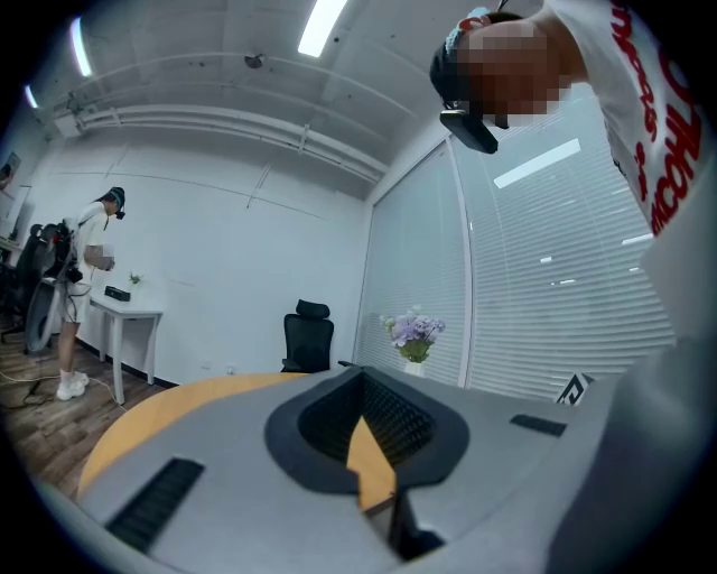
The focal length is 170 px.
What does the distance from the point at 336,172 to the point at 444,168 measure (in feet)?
5.187

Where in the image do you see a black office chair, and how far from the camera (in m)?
[308,338], 1.461 m

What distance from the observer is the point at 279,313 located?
150.0 centimetres

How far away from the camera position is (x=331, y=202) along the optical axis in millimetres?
1914

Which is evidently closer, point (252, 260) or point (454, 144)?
point (454, 144)

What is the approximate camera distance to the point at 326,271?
1.762 m

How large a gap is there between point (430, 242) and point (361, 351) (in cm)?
102.0

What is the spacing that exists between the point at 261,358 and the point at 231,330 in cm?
37.9

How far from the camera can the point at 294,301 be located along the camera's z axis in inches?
62.02

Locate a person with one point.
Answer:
(84, 293)

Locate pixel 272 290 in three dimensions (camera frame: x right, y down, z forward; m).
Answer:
(-0.828, 0.047, 1.502)

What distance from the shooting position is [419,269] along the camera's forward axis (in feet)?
3.300

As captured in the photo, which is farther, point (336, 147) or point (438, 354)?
point (336, 147)

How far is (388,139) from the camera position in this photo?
71.74 inches

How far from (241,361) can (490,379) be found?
1.800m

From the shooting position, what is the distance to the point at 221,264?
1318 mm

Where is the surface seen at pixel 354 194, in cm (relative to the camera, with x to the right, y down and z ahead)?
(-6.7, -122.1, 208.0)

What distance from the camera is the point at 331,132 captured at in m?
1.871

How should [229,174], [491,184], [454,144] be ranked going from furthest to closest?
[229,174]
[454,144]
[491,184]
